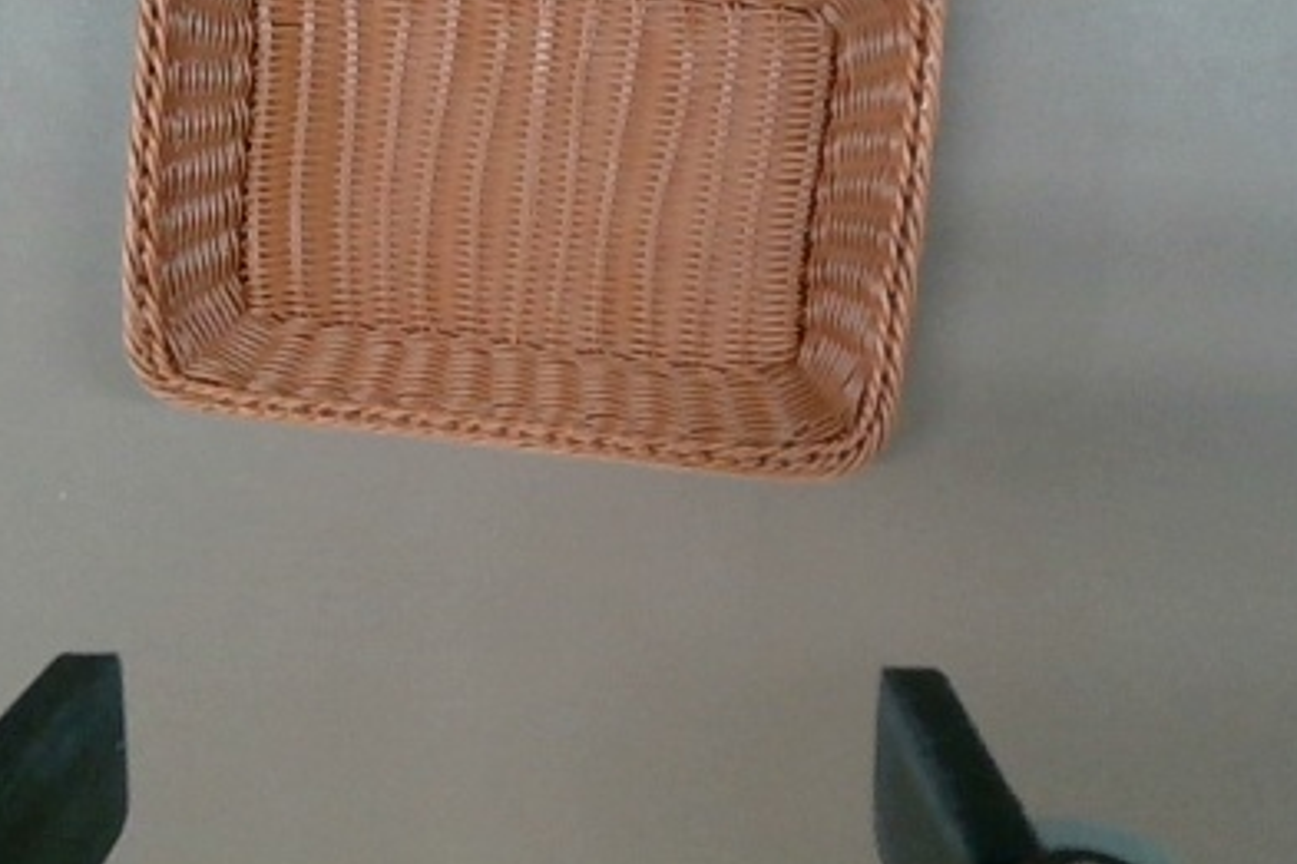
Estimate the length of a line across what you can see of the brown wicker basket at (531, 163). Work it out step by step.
Actual size ≈ 34.2 cm
Opposite edges: (136, 121), (923, 207)
Size in pixels = √((923 − 136)² + (207 − 121)²) = 792 px
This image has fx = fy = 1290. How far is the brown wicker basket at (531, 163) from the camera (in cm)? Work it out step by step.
Depth = focal length × actual size ÷ size in pixels = 1290 × 34.2 ÷ 792 = 55.7 cm
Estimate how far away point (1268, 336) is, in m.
0.614
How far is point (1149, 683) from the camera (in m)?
0.634
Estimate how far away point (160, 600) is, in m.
0.639
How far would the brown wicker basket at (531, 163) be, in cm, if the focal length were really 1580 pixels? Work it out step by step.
Depth = focal length × actual size ÷ size in pixels = 1580 × 34.2 ÷ 792 = 68.2 cm
